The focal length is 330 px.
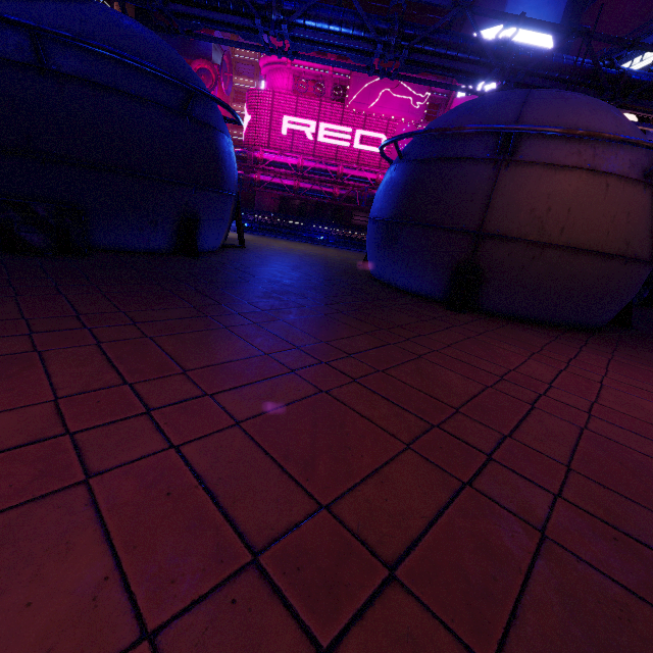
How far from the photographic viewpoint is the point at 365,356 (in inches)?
154

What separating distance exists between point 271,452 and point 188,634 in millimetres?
993

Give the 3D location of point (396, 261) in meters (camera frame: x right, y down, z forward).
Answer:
(1.85, -1.72, 8.65)

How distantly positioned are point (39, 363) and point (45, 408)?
716 mm

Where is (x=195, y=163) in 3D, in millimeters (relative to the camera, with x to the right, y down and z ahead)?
(-3169, -3933, 7891)

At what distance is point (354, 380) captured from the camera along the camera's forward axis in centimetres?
328

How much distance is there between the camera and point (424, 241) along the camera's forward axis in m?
7.79

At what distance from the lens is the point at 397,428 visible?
2.60 meters

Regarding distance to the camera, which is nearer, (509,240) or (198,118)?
(509,240)

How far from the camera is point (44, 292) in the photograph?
420 centimetres

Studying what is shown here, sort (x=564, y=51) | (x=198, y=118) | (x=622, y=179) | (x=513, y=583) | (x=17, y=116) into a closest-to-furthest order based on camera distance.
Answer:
(x=513, y=583), (x=17, y=116), (x=622, y=179), (x=198, y=118), (x=564, y=51)

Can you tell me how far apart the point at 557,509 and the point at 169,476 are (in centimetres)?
234

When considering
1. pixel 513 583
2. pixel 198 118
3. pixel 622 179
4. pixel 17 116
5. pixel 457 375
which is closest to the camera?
pixel 513 583

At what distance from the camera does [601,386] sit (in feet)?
14.0

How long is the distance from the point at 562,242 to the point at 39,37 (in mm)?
10742

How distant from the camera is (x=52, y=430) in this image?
1.98 metres

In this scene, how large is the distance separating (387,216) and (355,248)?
1392 cm

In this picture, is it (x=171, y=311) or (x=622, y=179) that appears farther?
(x=622, y=179)

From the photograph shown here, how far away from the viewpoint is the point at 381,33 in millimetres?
13445

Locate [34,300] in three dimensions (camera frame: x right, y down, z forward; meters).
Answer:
(-3.48, -0.31, 3.88)

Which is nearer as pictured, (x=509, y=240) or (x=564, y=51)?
(x=509, y=240)

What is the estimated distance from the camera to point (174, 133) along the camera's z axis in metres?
7.39

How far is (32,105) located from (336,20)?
12552mm
